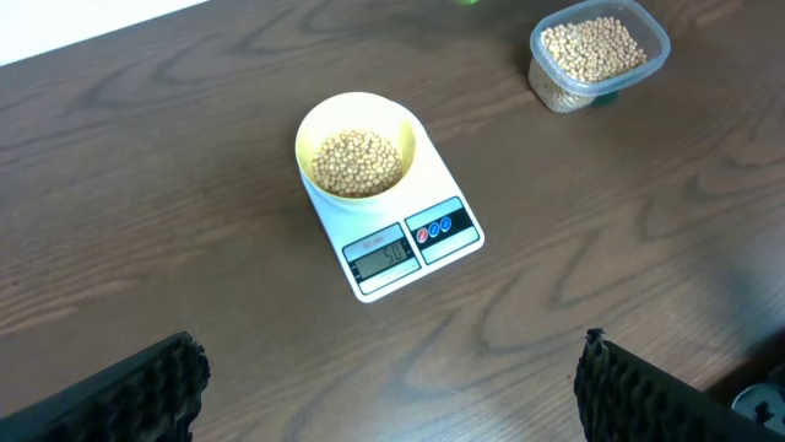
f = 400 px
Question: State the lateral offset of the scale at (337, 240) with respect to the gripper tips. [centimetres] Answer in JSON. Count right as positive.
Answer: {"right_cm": -6.0}

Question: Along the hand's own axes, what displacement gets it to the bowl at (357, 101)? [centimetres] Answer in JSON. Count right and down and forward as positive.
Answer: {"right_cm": -3.9, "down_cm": -0.3, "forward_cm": 34.9}

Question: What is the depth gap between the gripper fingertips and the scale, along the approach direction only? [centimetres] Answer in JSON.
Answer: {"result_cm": 29.3}

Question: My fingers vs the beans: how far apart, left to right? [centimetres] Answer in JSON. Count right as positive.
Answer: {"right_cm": -4.1}

